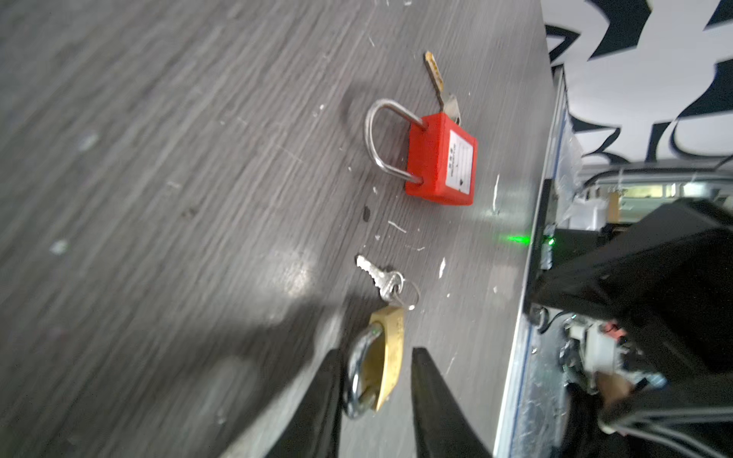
- Is the red padlock at 439,175 more than 5 inches distant from the gripper fingertips along a straight line?
- Nope
- Would a straight-line move of 3 inches from the gripper's fingertips be too short to reach the white label at 459,147?
- Yep
- Image-space vertical direction of the silver key at 388,280 relative to the white label at 459,147: up or down?
- Down
